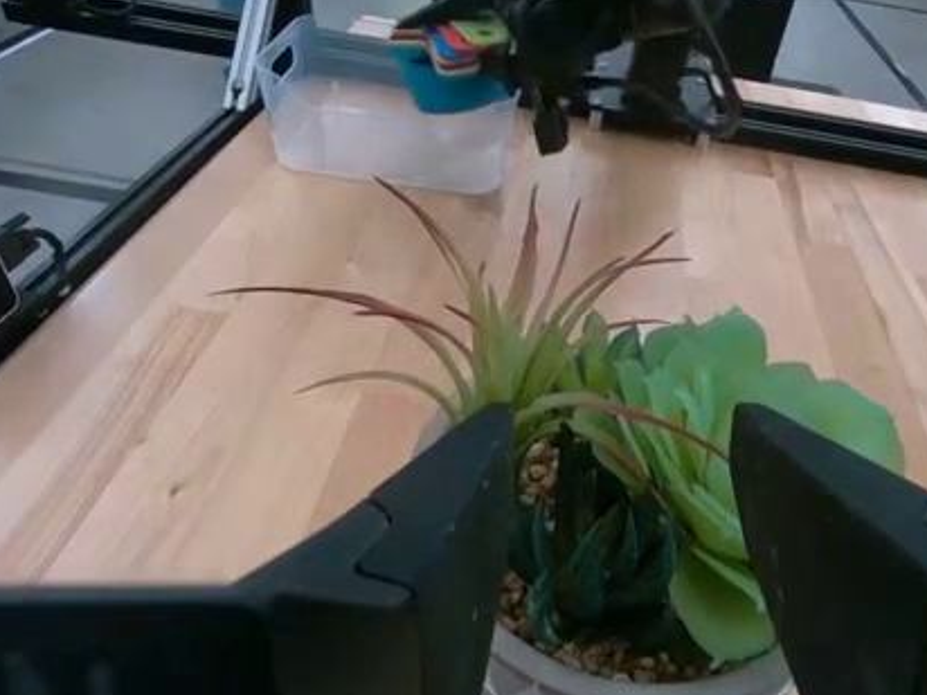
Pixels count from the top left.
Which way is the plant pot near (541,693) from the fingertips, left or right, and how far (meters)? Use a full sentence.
The TCP must translate sideways to align with the plant pot near (541,693), by 0.015 m to the left.
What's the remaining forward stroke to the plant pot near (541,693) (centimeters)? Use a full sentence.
The approach-axis offset between the TCP and the plant pot near (541,693) is 3.4 cm.
